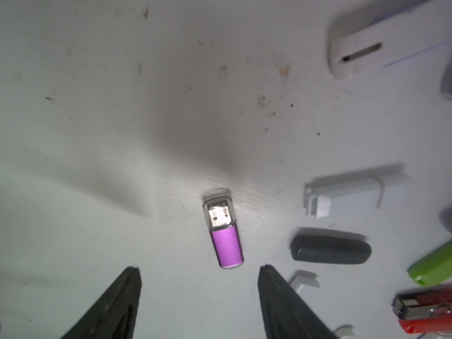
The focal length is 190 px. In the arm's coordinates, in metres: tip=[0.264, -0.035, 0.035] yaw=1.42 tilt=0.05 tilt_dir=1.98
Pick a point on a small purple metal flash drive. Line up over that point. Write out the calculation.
Small purple metal flash drive: pixel (223, 234)
Spot straight below the gripper: (200, 230)
Error right in the image ≈ 0.014 m
Error up in the image ≈ 0.004 m
Image right, in the arm's axes = (cos(yaw), sin(yaw)) = (cos(1.42), sin(1.42)) = (0.150, 0.989)
Image up, in the arm's axes = (-sin(yaw), cos(yaw)) = (-0.989, 0.150)
Move = error right × image right + error up × image up = 0.014 × (0.150, 0.989) + 0.004 × (-0.989, 0.150) = (-0.002, 0.014) m
Goal = tip + move = (0.264, -0.035) + (-0.002, 0.014) = (0.262, -0.021) m
Distance to move = √((-0.002)² + 0.014²) = 0.014 m
Lined up to begin with (within 0.02 m)? 0.014 < 0.02, so yes
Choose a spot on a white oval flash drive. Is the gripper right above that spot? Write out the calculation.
White oval flash drive: pixel (402, 38)
Spot straight below the gripper: (200, 230)
Error right in the image ≈ 0.084 m
Error up in the image ≈ 0.098 m
Image right, in the arm's axes = (cos(yaw), sin(yaw)) = (cos(1.42), sin(1.42)) = (0.150, 0.989)
Image up, in the arm's axes = (-sin(yaw), cos(yaw)) = (-0.989, 0.150)
Move = error right × image right + error up × image up = 0.084 × (0.150, 0.989) + 0.098 × (-0.989, 0.150) = (-0.084, 0.098) m
Goal = tip + move = (0.264, -0.035) + (-0.084, 0.098) = (0.180, 0.063) m
Distance to move = √((-0.084)² + 0.098²) = 0.129 m
Lined up (within 0.02 m)? 0.129 ≥ 0.02, so no
